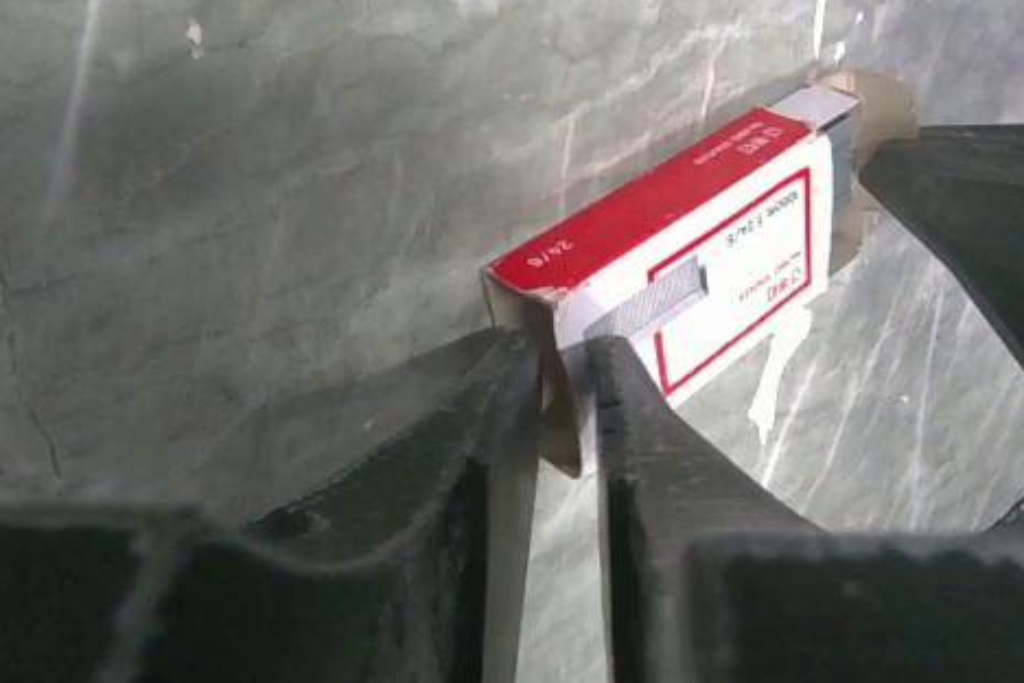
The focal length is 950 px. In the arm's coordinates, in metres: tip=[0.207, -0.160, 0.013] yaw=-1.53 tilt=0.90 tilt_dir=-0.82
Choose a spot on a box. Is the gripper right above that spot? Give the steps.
Box: at (672, 268)
Spot straight below the gripper: (517, 326)
Gap right in the picture ≈ 0.020 m
Gap up in the picture ≈ 0.010 m
Picture right, in the arm's axes = (cos(yaw), sin(yaw)) = (cos(-1.53), sin(-1.53)) = (0.041, -0.999)
Picture up, in the arm's axes = (-sin(yaw), cos(yaw)) = (0.999, 0.041)
Move = gap right × picture right + gap up × picture up = 0.020 × (0.041, -0.999) + 0.010 × (0.999, 0.041) = (0.011, -0.020) m
Goal = tip + move = (0.207, -0.160) + (0.011, -0.020) = (0.218, -0.180) m
Distance to move = √(0.011² + (-0.020)²) = 0.023 m
Lined up (within 0.02 m)? 0.023 ≥ 0.02, so no
